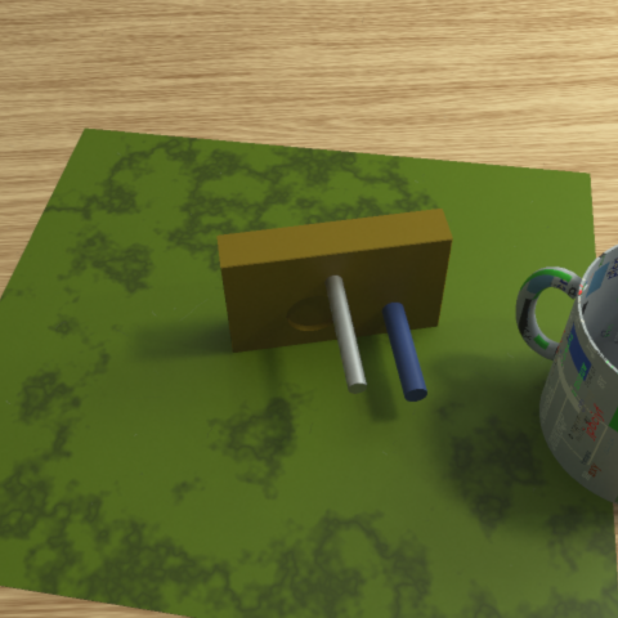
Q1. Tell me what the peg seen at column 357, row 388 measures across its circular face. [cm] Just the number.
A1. 0.9

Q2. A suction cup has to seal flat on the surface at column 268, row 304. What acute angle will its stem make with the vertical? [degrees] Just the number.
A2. 90

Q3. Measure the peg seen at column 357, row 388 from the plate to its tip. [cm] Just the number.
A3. 6.7

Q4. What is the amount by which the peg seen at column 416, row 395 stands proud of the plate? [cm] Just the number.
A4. 5.6

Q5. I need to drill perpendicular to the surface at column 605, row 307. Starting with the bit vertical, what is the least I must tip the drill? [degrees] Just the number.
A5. 90

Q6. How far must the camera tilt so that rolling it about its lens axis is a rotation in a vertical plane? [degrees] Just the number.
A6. 51

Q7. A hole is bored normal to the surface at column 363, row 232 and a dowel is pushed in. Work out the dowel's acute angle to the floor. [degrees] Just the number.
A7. 90

